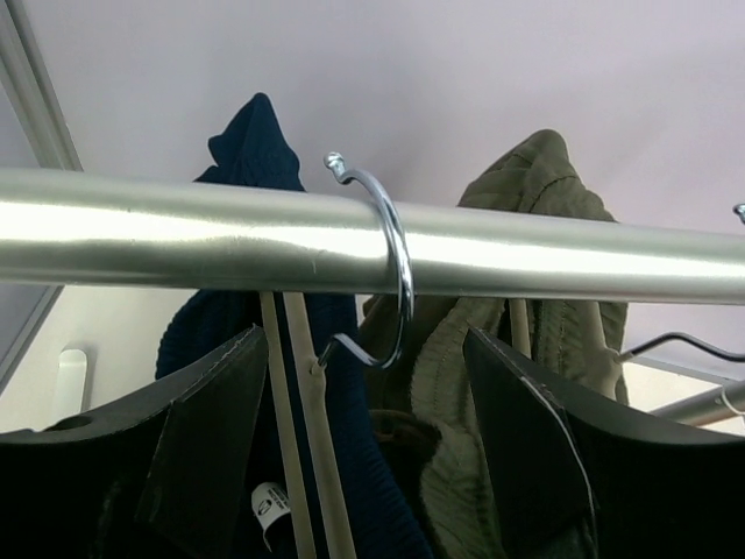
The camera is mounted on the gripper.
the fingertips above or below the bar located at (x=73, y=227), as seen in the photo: below
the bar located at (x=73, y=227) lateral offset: left by 0.047 m
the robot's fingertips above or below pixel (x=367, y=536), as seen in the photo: above
